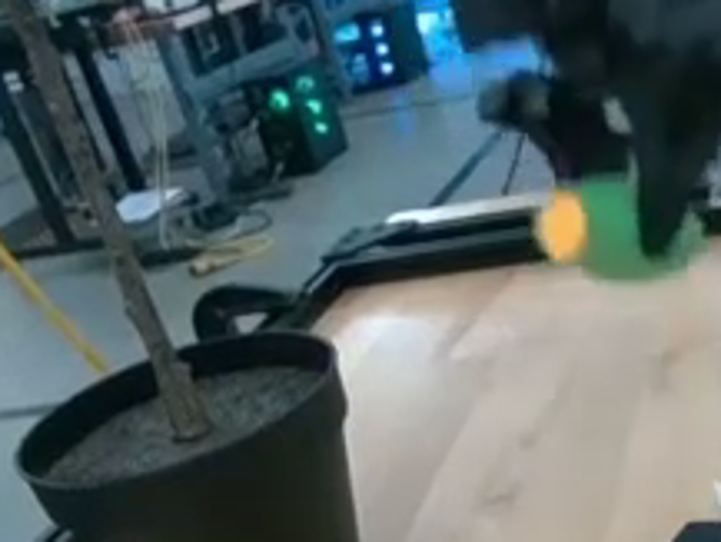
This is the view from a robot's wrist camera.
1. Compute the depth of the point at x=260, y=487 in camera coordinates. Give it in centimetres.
39.4 cm
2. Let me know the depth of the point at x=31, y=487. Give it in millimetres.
407 mm
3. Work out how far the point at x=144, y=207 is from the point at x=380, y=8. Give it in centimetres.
159.1 cm
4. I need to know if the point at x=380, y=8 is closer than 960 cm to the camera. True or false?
True
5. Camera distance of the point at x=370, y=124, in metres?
5.664 m
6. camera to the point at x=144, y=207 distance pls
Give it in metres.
4.675 m
